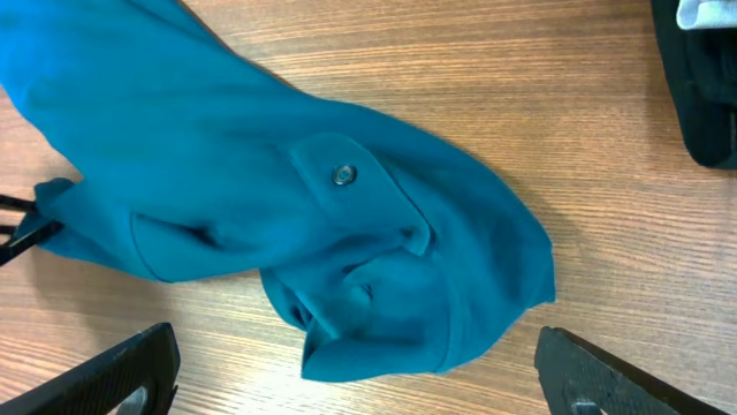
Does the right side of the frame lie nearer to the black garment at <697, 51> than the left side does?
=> yes
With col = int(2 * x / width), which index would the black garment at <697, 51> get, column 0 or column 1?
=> column 1
